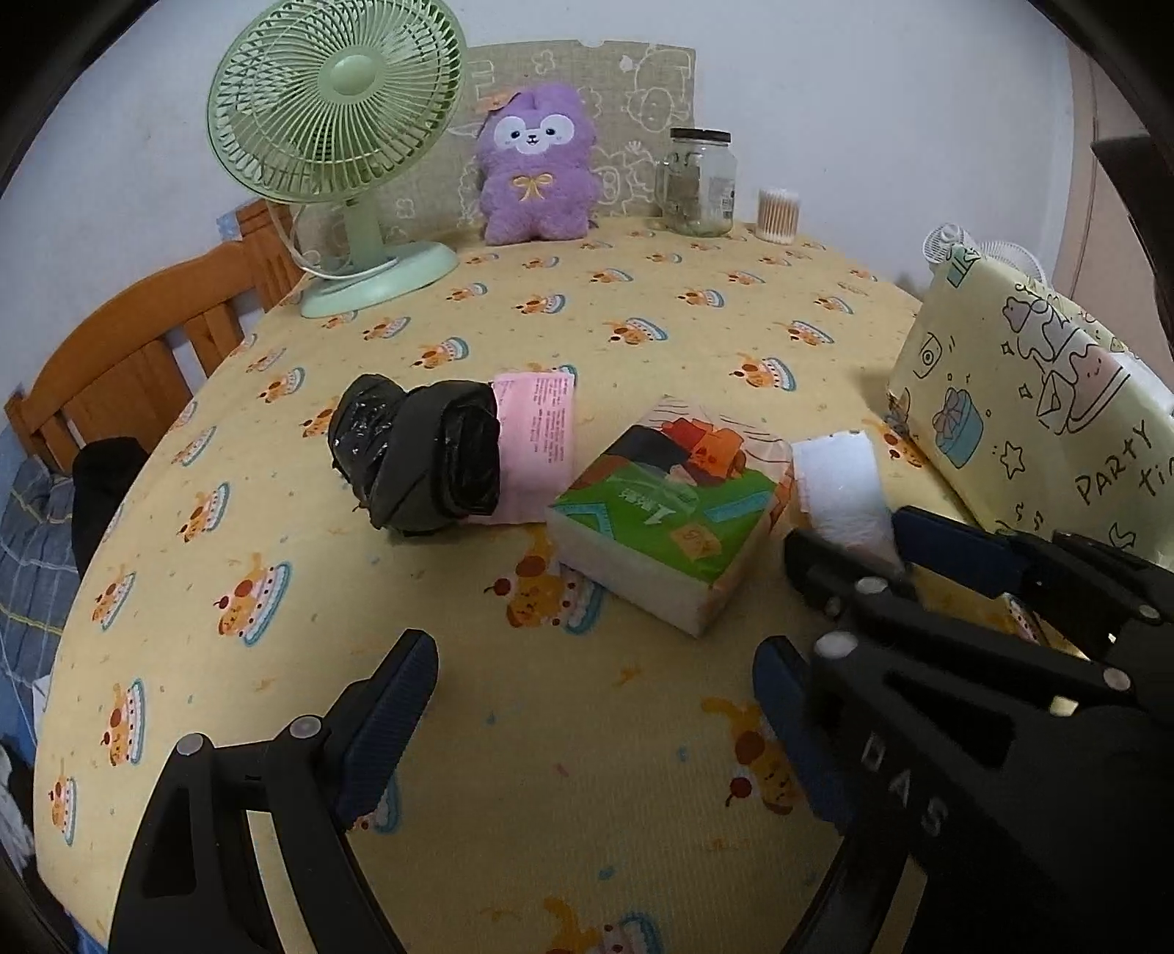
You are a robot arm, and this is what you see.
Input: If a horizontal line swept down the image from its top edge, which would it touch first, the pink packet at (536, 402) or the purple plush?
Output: the purple plush
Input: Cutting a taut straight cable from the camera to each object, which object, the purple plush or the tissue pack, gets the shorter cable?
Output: the tissue pack
